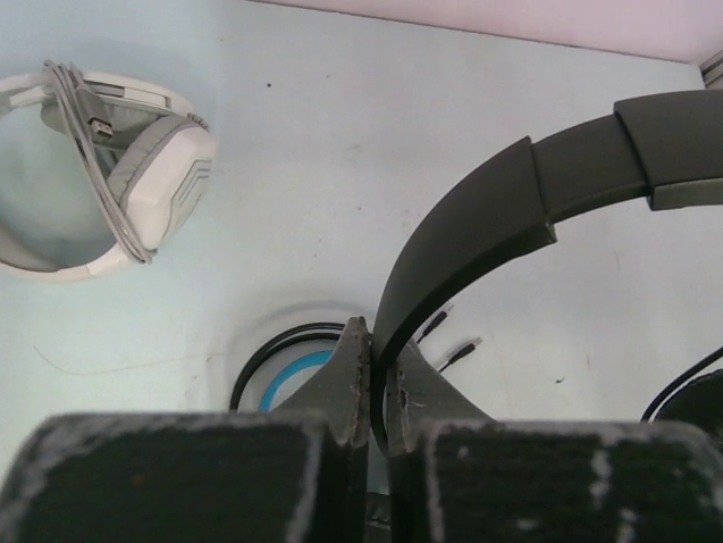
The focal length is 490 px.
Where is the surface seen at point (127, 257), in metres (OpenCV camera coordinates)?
(-0.189, -0.011, 0.405)

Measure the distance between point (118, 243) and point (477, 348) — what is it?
1.174 ft

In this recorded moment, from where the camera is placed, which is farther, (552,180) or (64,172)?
(64,172)

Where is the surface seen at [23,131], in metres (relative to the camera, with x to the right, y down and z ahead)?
(-0.309, -0.128, 0.460)

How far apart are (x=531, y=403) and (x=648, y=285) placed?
9.34 inches

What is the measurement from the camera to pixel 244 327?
0.47m

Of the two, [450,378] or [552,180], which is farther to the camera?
[450,378]

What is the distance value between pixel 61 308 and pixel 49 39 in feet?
0.88

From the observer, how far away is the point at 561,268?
0.58m

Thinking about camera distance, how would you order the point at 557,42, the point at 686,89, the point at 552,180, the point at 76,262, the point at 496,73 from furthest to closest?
the point at 686,89 → the point at 557,42 → the point at 496,73 → the point at 76,262 → the point at 552,180

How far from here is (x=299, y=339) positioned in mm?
471

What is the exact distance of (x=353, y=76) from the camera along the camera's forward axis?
56.6 cm

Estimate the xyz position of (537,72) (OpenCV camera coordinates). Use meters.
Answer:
(0.238, -0.269, 0.644)

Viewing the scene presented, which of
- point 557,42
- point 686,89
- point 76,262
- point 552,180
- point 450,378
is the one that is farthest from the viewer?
point 686,89

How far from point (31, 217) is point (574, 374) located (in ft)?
1.87

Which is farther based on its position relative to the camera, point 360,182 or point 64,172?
point 360,182

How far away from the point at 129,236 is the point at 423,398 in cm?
36.7

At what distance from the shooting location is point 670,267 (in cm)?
62.1

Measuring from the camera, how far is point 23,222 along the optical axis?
441mm

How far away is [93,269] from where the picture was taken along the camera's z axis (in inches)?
15.70

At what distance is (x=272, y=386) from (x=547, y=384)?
306 mm

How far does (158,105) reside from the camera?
1.350 feet

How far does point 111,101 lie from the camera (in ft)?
1.29
